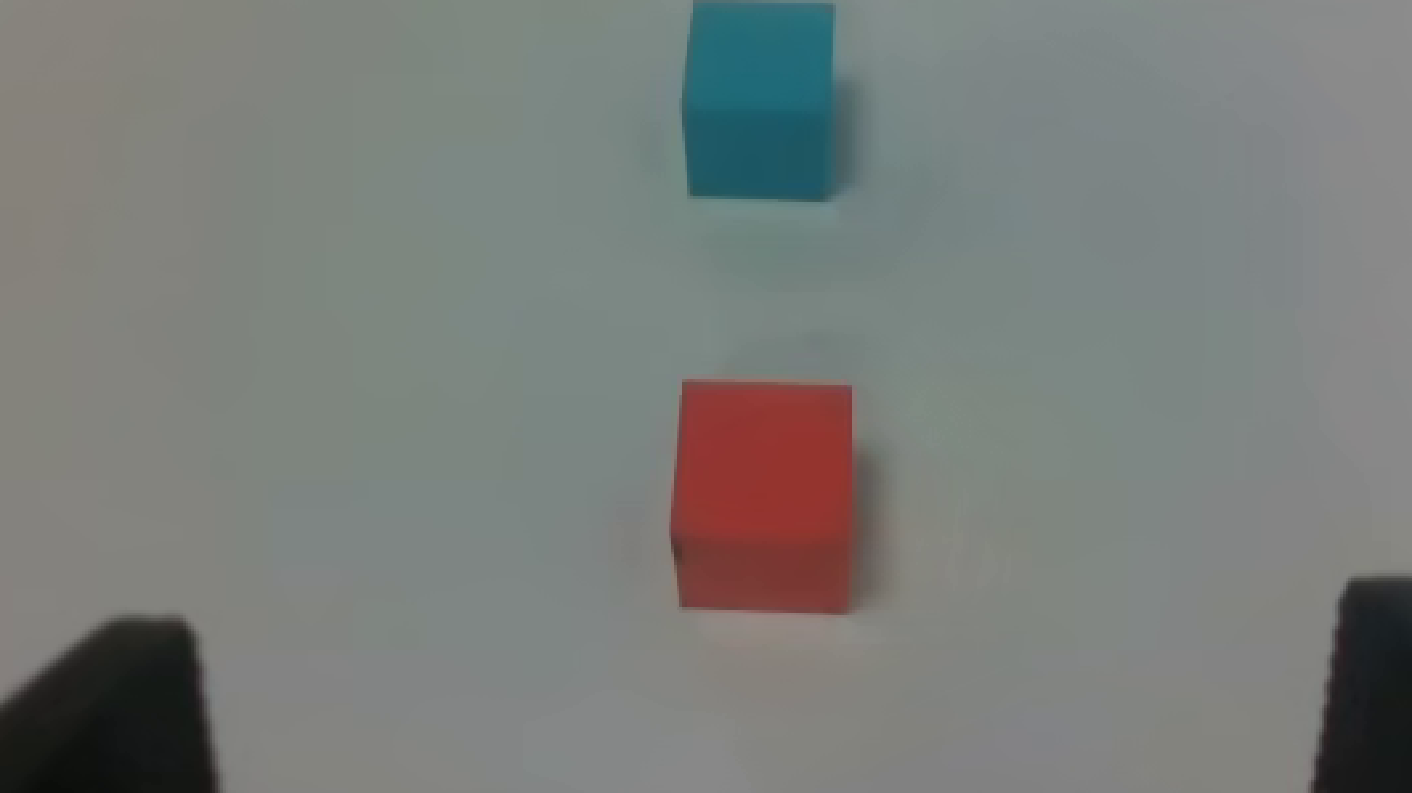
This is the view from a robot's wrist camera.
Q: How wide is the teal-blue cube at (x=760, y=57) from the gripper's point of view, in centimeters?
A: Around 4.1 cm.
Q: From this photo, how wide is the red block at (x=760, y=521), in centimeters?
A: Around 4.0 cm.
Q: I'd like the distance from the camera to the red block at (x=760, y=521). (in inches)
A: Around 13.9 in.
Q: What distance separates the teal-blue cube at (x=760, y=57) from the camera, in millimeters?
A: Around 438 mm.
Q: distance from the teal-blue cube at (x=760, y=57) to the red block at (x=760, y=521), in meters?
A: Around 0.142 m.
